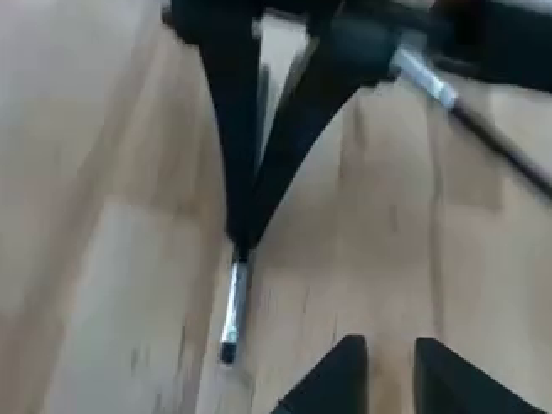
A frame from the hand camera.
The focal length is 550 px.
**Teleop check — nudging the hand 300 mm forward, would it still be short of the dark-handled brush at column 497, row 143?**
no

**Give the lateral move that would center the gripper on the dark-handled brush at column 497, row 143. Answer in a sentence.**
Seen from the wrist camera, the dark-handled brush at column 497, row 143 is offset from the fingertips by 67 mm right.

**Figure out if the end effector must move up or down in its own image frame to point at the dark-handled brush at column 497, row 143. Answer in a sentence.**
Pointing the TCP at the dark-handled brush at column 497, row 143 means moving it in the image up.

